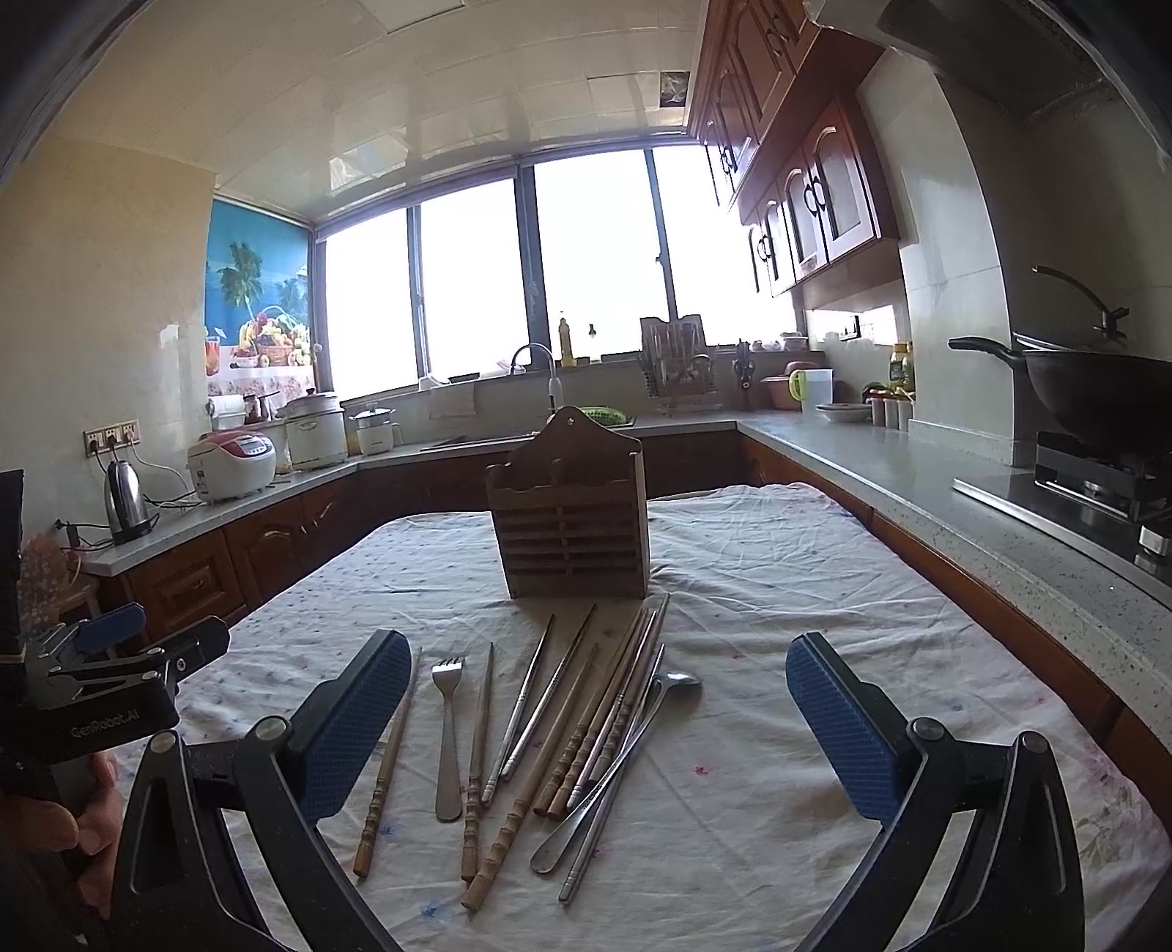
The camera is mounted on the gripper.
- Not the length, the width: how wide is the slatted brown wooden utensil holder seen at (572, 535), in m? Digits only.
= 0.145
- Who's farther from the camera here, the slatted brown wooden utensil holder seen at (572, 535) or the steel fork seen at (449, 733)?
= slatted brown wooden utensil holder
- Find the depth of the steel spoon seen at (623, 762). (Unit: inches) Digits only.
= 9.1
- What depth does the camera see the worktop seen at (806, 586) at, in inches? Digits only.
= 15.9
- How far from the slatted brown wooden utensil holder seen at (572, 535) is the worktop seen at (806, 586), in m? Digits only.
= 0.235
